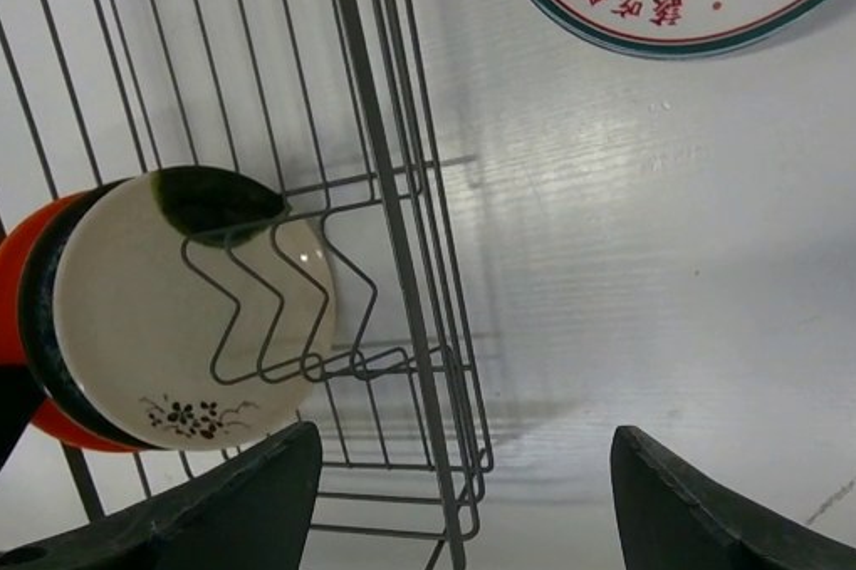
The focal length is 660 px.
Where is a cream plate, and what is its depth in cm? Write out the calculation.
Pixel: (143, 324)
Edge pixels: (57, 276), (299, 356)
Apparent size = sqrt((299 - 57)^2 + (356 - 276)^2) = 255 px
True size: about 12.7 cm
Distance = focal length * true size / apparent size = 660 * 12.7 / 255 = 32.9 cm
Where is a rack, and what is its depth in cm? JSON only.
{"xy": [222, 81], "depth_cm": 39.0}
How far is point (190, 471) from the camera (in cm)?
50.8
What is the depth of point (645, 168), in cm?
31.2
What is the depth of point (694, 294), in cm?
32.0
